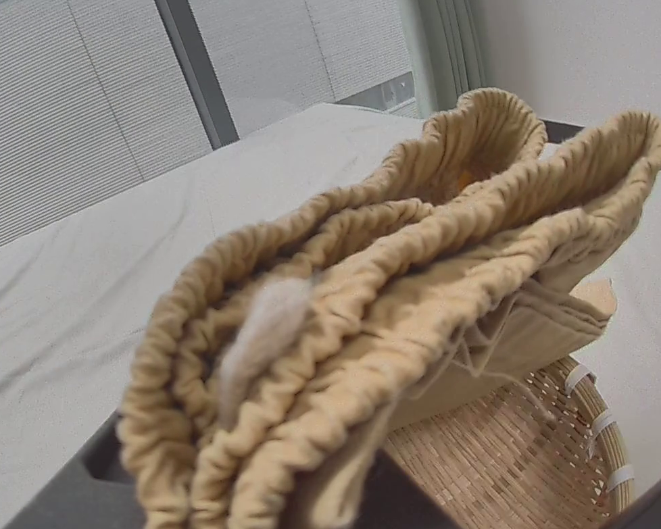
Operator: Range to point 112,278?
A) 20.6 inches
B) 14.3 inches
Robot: A
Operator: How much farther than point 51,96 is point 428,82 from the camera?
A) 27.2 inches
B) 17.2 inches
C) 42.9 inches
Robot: B
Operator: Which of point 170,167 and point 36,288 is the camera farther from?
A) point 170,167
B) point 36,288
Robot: A
